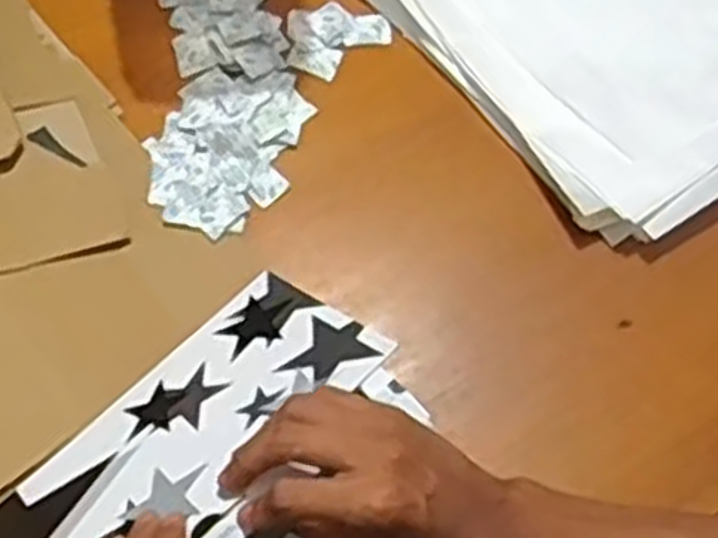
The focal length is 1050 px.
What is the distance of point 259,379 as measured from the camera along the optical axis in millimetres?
608

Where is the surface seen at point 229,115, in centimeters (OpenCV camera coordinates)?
(-10.5, -12.4, 84.1)

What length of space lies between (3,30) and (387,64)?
31.3cm

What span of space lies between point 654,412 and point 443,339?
15.9cm

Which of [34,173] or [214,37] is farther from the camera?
[214,37]

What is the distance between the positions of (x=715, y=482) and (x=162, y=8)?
0.570 m

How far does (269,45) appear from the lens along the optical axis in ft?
2.830

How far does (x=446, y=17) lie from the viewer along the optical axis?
85.6 centimetres

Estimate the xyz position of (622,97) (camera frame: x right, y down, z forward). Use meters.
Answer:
(0.208, -0.137, 0.843)

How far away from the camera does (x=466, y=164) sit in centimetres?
83.7

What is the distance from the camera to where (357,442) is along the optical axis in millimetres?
511

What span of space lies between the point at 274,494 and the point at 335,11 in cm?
50.1

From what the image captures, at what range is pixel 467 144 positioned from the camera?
2.762 ft

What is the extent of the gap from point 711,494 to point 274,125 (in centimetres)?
42.2

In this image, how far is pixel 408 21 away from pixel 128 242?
295 millimetres

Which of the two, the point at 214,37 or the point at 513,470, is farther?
the point at 214,37

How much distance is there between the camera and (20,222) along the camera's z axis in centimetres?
75.6

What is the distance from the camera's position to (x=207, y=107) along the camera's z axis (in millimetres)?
844

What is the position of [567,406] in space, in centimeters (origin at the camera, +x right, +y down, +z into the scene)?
(15.0, 9.9, 78.0)

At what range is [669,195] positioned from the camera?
80.2 cm
